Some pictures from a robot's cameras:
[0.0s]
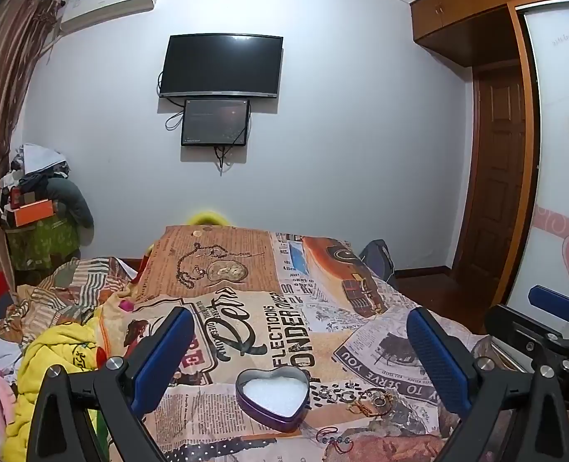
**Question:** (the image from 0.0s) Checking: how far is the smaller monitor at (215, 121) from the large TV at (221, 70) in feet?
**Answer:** 1.1 ft

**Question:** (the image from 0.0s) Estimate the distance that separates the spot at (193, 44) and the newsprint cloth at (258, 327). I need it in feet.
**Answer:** 5.4 ft

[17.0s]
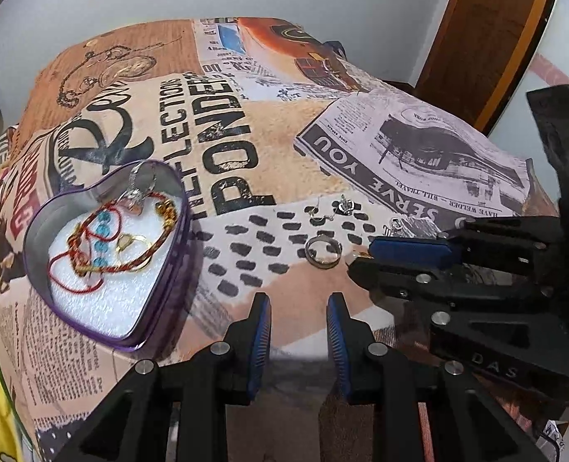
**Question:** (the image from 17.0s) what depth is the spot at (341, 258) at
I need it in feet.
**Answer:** 0.5 ft

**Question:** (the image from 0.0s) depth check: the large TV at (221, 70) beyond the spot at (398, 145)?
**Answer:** Nope

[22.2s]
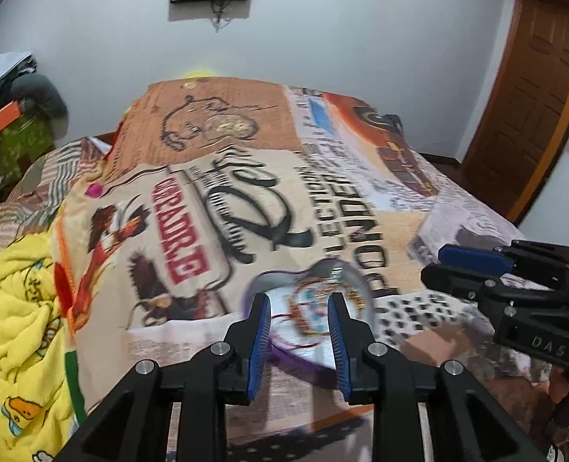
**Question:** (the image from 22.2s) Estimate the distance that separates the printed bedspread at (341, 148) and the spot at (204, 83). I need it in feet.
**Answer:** 1.4 ft

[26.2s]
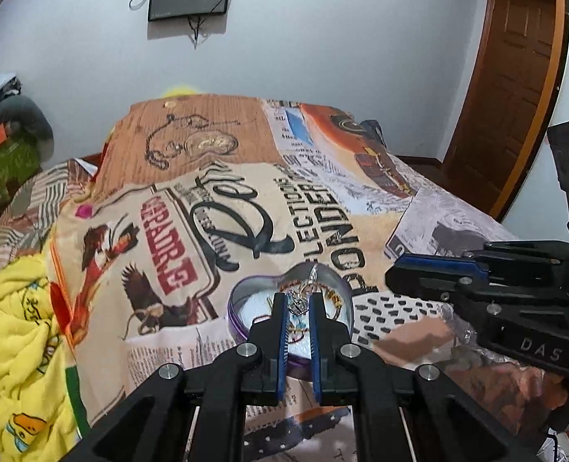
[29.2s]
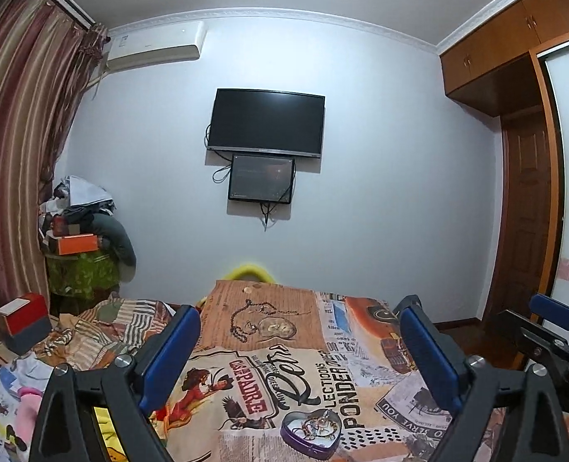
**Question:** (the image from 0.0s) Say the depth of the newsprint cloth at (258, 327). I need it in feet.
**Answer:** 1.5 ft

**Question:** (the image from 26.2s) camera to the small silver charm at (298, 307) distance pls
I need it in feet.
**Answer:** 0.7 ft

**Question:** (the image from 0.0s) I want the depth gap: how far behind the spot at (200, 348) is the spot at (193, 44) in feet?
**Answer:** 2.7 ft

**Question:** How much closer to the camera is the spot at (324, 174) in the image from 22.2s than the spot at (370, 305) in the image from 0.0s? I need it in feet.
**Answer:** 1.0 ft

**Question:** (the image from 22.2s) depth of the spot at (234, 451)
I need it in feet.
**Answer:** 0.4 ft

